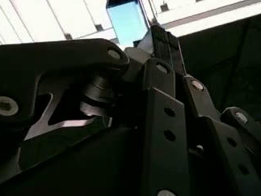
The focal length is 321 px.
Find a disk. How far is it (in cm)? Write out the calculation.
Pixel: (126, 22)
Edges: (113, 25), (143, 14)
Size in pixels = sqrt((143 - 113)**2 + (25 - 14)**2) = 32 px
Actual size ~ 2.0 cm
Depth = focal length * actual size / size in pixels = 321 * 2.0 / 32 = 20.1 cm
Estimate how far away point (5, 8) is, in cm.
36.7
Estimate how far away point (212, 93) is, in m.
1.482
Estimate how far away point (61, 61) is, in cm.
9.7
